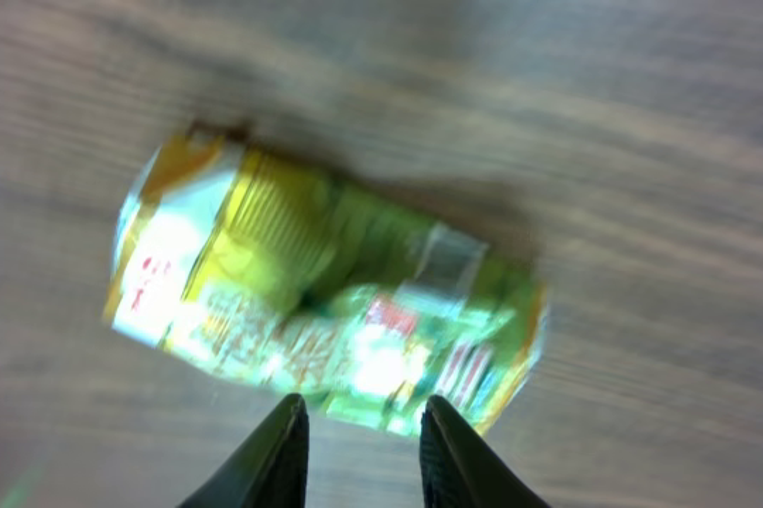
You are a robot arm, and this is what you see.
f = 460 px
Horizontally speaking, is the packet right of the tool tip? no
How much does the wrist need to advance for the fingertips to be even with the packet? 4.9 centimeters
